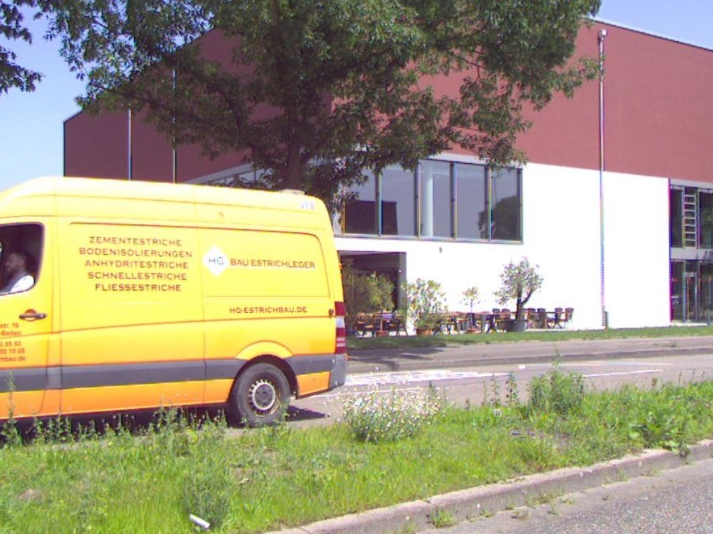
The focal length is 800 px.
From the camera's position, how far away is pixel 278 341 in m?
8.72

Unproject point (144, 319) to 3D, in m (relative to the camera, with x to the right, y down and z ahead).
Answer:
(-2.13, 0.51, 7.77)

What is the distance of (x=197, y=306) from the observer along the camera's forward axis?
26.7ft

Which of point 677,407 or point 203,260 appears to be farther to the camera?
point 203,260

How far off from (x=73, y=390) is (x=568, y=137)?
35.1m

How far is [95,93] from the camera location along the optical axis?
63.0 feet

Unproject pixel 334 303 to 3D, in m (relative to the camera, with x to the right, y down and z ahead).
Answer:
(-0.27, 0.41, 9.24)

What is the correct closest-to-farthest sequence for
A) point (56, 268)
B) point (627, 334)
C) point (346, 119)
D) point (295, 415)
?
point (56, 268)
point (295, 415)
point (346, 119)
point (627, 334)

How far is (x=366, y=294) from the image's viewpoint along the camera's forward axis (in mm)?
9558

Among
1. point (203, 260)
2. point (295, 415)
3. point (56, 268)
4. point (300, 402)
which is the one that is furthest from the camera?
point (300, 402)

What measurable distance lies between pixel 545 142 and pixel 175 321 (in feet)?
107

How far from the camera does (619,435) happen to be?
6991 millimetres

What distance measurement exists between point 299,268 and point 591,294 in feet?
109

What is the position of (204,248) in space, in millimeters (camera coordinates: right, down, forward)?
(-1617, -195, 8292)

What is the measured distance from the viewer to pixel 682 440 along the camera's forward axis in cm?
717

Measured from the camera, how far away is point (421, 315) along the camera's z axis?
93.7 feet

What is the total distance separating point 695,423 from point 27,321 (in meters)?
6.20

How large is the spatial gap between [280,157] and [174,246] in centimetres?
1349

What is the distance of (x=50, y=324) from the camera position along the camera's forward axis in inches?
284

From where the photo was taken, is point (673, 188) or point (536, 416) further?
point (673, 188)

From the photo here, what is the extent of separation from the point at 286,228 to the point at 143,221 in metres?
1.75

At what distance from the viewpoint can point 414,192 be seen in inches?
1318

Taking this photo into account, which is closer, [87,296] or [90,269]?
[87,296]
